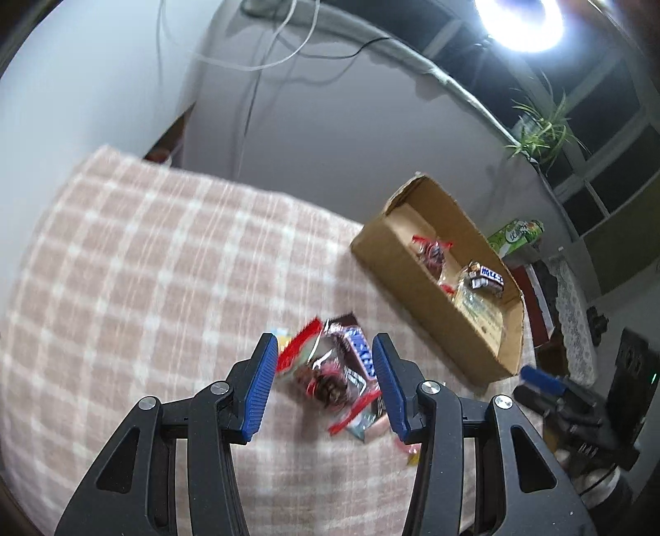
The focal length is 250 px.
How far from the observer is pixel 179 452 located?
121mm

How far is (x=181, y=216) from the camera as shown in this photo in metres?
0.201

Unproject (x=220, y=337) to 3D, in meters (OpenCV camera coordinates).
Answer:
(-0.080, 0.048, 0.177)

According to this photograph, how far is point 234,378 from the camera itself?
8.3 centimetres

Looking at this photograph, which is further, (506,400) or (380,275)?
(380,275)

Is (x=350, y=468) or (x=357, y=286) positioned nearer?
(x=350, y=468)

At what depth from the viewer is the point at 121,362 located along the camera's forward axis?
130mm

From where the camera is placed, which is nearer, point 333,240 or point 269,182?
point 333,240

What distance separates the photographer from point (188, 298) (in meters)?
0.177

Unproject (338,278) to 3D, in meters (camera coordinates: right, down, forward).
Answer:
(0.013, 0.004, 0.252)

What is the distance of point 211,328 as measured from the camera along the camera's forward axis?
17.7cm

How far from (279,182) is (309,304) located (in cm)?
59.4

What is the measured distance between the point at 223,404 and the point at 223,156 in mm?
723

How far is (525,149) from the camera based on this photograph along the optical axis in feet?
1.459

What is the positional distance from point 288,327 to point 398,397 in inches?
5.52

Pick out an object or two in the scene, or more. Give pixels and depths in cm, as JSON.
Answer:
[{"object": "blue-labelled bar", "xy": [360, 351], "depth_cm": 20.3}]

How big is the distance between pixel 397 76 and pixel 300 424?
0.638 metres

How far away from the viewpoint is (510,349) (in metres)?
0.267
